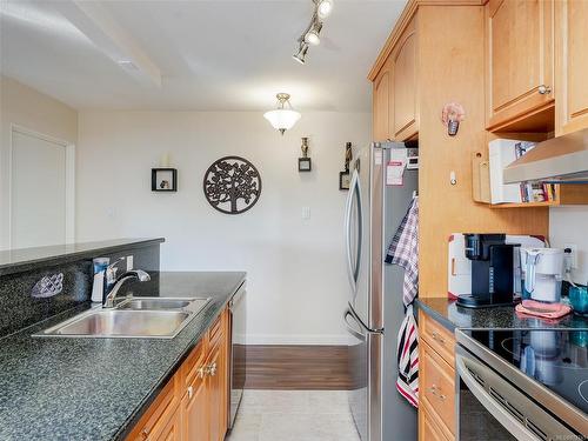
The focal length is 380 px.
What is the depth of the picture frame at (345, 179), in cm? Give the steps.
Edges: (344, 170), (344, 190)
Real span ~ 19.5 cm
Apparent span = 190 - 170 = 20 px
Depth = focal length * real span / apparent span = 380 * 19.5 / 20 = 370.5 cm
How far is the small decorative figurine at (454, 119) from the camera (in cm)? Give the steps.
Edges: (452, 102), (452, 137)
Real span ~ 17.3 cm
Apparent span = 137 - 102 = 35 px
Depth = focal length * real span / apparent span = 380 * 17.3 / 35 = 187.8 cm
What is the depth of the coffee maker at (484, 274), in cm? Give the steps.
Edges: (488, 233), (488, 306)
Real span ~ 33.7 cm
Apparent span = 306 - 233 = 73 px
Depth = focal length * real span / apparent span = 380 * 33.7 / 73 = 175.4 cm
